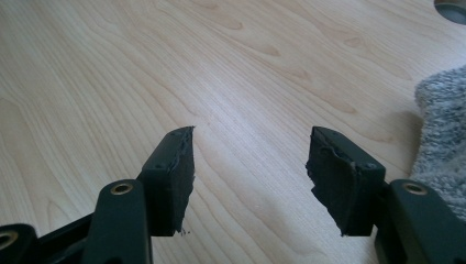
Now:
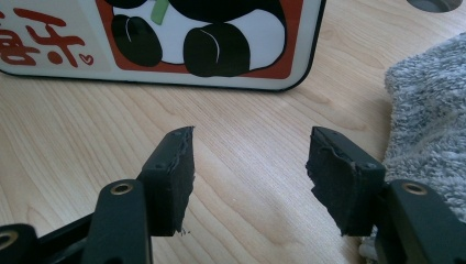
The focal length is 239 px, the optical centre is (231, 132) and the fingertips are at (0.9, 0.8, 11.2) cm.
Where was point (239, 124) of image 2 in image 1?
[262, 129]
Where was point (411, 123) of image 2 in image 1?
[444, 139]
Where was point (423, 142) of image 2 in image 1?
[459, 160]
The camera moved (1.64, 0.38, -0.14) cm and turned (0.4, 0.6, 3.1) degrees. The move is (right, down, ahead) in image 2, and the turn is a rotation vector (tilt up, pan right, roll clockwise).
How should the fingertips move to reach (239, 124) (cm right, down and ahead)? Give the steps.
Match in image 1: (262, 129)
Lens distortion: small
With the camera's turn undone = (262, 129) rotated by (-0.4, -0.6, -3.1) degrees = (259, 129)
Shift in x = 259 − 239 = 20 px
Pixels from centre = 259 − 231 = 28 px
Depth = (focal length × move right − pixels from centre × move ahead) ÷ shift = (239 × 1.64 − 28 × (-0.14)) ÷ 20 = (391.96 − (-3.92)) ÷ 20 = 395.88 ÷ 20 = 19.8 cm
Right of the camera = (x − centre x) × depth ÷ focal length = (239 − 231) × 19.8 ÷ 239 = 0.7 cm
Down from the camera = (y − centre y) × depth ÷ focal length = (124 − 132) × 19.8 ÷ 239 = -0.7 cm
Offset = (right, down, depth) − fingertips = (0.7, -0.7, 19.8) − (0.9, 0.8, 11.2) = (-0.2, -1.5, 8.6) cm
Between the fingers? no
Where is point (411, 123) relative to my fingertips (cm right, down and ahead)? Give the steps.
Match in image 1: (444, 139)
Lens distortion: small
With the camera's turn undone = (444, 139) rotated by (-0.4, -0.6, -3.1) degrees = (440, 129)
Shift in x = 440 − 411 = 29 px
Pixels from centre = 440 − 231 = 209 px
Depth = (focal length × move right − pixels from centre × move ahead) ÷ shift = (239 × 1.64 − 209 × (-0.14)) ÷ 29 = (391.96 − (-29.26)) ÷ 29 = 421.22 ÷ 29 = 14.5 cm
Right of the camera = (x − centre x) × depth ÷ focal length = (411 − 231) × 14.5 ÷ 239 = 10.9 cm
Down from the camera = (y − centre y) × depth ÷ focal length = (123 − 132) × 14.5 ÷ 239 = -0.5 cm
Offset = (right, down, depth) − fingertips = (10.9, -0.5, 14.5) − (0.9, 0.8, 11.2) = (10.0, -1.3, 3.3) cm
Between the fingers? no
